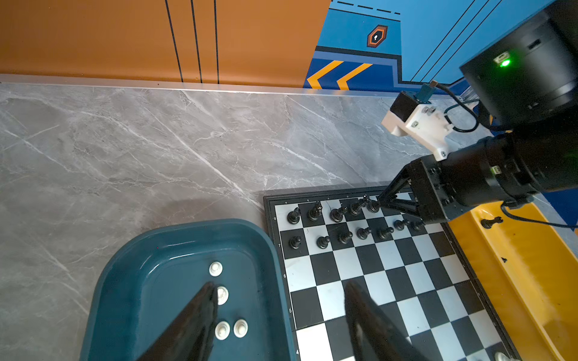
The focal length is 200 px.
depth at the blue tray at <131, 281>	22 centimeters.
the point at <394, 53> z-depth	49 centimeters.
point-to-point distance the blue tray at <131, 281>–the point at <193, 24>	38 centimeters.
